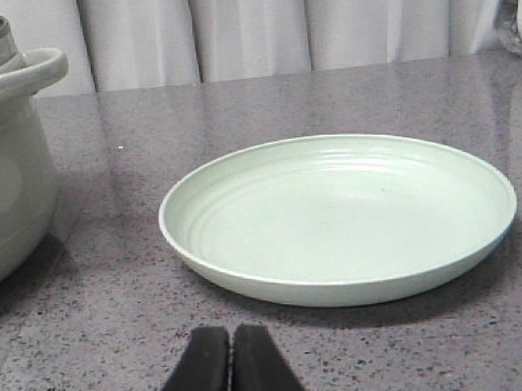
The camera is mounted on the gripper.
is the robot's hand on the left or right of the green plate at <339, 215> in this shot?

Left.

would the gripper's fingertips end up beyond the green plate at <339, 215> after going 18 cm forward? Answer yes or no.

No.

